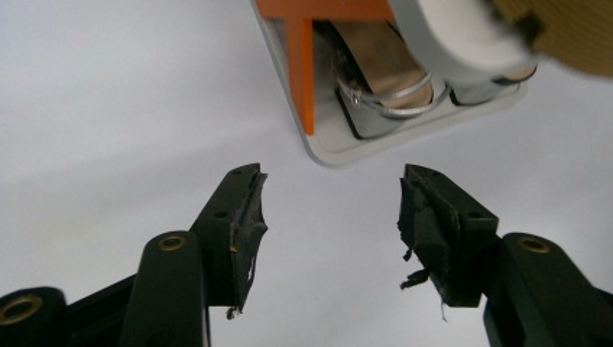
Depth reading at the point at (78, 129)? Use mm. 230 mm.
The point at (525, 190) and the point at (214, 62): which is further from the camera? The point at (525, 190).
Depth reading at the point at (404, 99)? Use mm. 218 mm.
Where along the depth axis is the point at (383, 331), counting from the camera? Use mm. 255 mm.
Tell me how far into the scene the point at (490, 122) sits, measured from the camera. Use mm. 312 mm.
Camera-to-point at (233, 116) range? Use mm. 256 mm.
